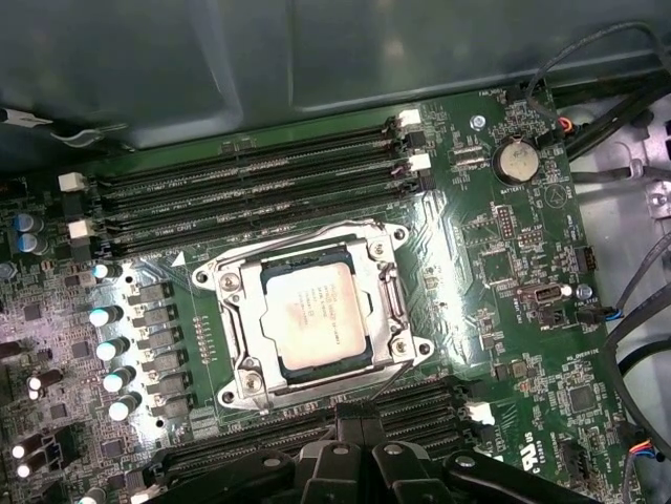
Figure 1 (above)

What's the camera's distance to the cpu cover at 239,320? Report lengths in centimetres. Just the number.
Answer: 18.6
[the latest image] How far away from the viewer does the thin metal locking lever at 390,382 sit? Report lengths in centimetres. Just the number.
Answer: 19.6
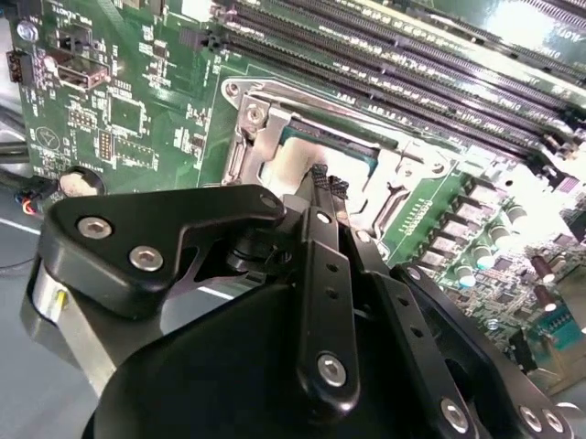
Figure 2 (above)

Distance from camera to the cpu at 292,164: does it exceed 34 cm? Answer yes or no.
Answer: No.
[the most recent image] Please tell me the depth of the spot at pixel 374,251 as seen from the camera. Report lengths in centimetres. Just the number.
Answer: 12.3
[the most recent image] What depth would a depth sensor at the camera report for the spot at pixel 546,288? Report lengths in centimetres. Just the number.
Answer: 18.8
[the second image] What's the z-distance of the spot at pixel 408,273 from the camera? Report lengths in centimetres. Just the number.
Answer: 11.8
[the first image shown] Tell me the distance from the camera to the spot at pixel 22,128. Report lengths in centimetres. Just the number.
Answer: 15.0
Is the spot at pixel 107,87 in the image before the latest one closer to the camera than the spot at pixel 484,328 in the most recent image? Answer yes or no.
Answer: Yes.
